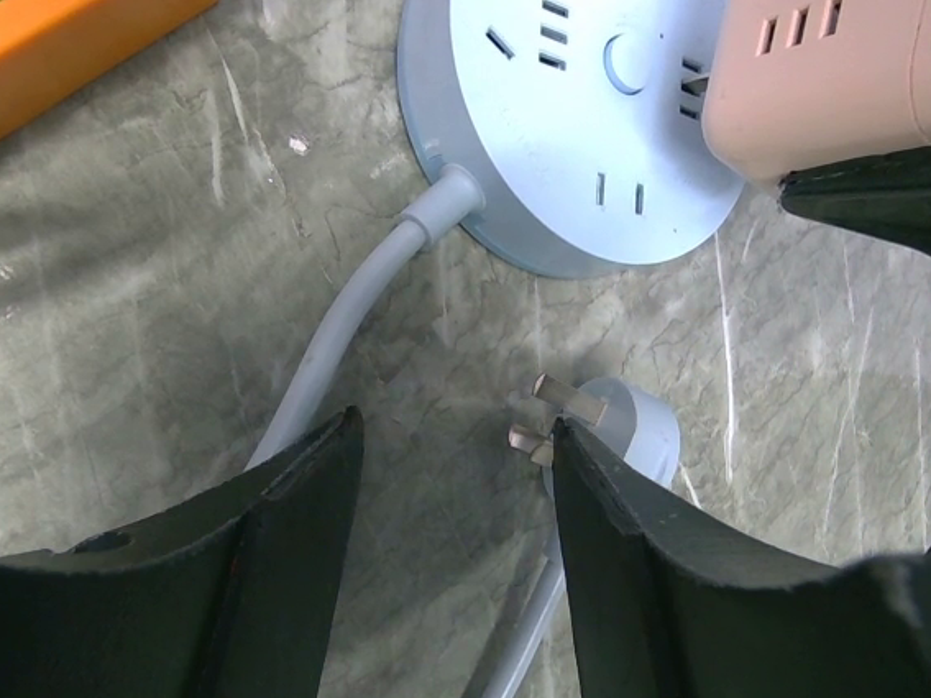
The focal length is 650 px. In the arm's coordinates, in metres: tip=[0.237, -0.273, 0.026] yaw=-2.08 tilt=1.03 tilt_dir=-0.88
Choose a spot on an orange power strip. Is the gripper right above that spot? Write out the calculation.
Orange power strip: pixel (45, 20)
Spot straight below the gripper: (422, 424)
Error right in the picture ≈ -0.081 m
Error up in the picture ≈ 0.066 m
Picture right, in the arm's axes = (cos(yaw), sin(yaw)) = (cos(-2.08), sin(-2.08)) = (-0.487, -0.873)
Picture up, in the arm's axes = (-sin(yaw), cos(yaw)) = (0.873, -0.487)
Move = error right · picture right + error up · picture up = -0.081 · (-0.487, -0.873) + 0.066 · (0.873, -0.487) = (0.097, 0.039) m
Target = tip + move = (0.237, -0.273) + (0.097, 0.039) = (0.334, -0.234) m
Distance to move = √(0.097² + 0.039²) = 0.105 m
Lined up (within 0.02 m)? 0.105 ≥ 0.02, so no
